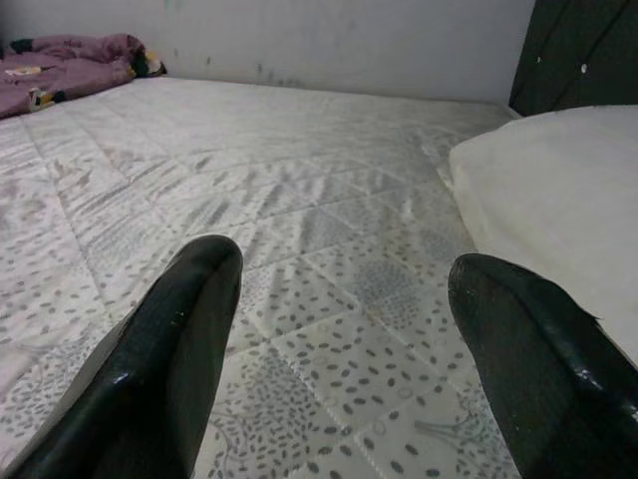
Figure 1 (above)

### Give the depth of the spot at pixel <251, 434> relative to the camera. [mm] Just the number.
258

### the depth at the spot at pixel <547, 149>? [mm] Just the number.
431

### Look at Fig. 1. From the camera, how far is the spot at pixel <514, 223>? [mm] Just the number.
413

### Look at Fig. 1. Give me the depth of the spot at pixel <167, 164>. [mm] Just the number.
680

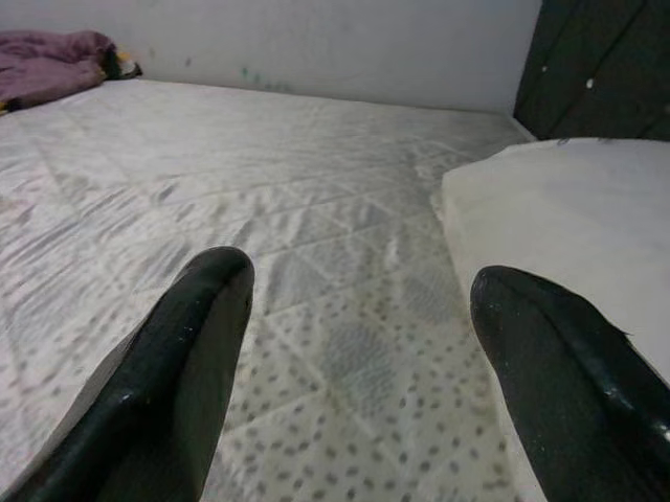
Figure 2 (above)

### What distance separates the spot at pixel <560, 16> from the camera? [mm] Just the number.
1002

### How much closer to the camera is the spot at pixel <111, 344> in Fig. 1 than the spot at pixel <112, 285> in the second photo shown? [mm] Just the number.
379

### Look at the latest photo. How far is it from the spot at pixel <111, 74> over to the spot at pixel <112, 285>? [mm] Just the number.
1129

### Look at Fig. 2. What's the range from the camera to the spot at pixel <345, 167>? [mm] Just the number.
800

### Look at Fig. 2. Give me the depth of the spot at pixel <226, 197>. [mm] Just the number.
644

